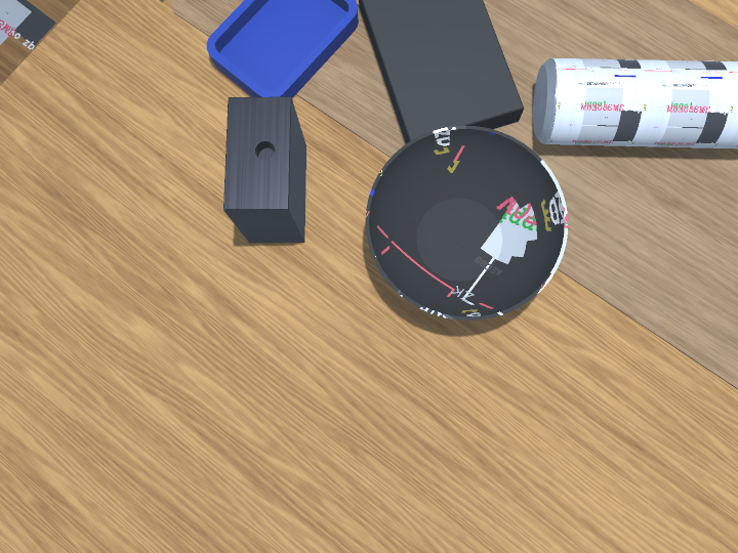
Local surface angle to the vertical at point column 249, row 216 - 0 deg
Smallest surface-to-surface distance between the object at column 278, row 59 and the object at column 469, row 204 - 0.09 m
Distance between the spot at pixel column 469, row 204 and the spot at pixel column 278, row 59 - 0.17 m
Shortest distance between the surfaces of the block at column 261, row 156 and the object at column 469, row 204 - 0.04 m
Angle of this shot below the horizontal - 79 deg
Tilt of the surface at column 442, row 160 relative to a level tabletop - 55 deg
